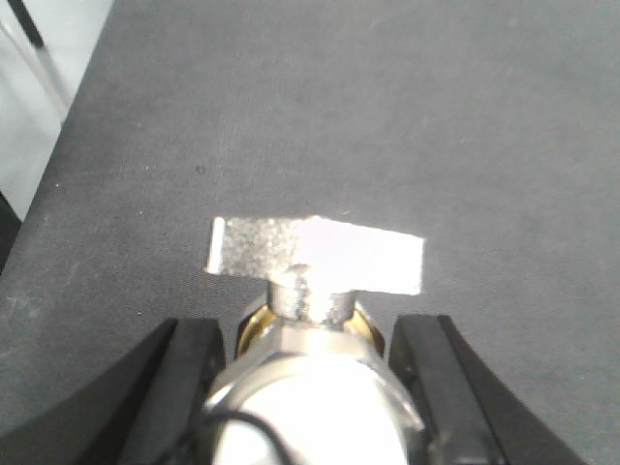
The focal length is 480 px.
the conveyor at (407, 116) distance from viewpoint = 44.3 centimetres
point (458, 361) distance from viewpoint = 9.3 centimetres
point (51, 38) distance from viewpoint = 166.6 centimetres
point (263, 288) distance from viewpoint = 35.3 centimetres
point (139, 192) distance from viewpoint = 40.0 centimetres
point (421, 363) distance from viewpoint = 9.2 centimetres
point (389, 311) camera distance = 34.2 centimetres
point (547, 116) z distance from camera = 44.2 centimetres
